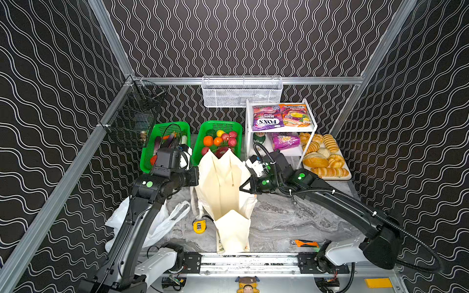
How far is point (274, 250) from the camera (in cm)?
79.5
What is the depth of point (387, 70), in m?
0.817
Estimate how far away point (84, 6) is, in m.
0.673
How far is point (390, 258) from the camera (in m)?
0.413
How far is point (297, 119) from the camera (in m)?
0.790
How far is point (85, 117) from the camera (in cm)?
66.5
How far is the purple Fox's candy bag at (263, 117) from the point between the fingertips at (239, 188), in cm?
32.6
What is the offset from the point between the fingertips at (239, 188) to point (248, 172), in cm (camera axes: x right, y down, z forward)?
3.7, -6.5, -0.9
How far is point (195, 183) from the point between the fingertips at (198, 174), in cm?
11.0
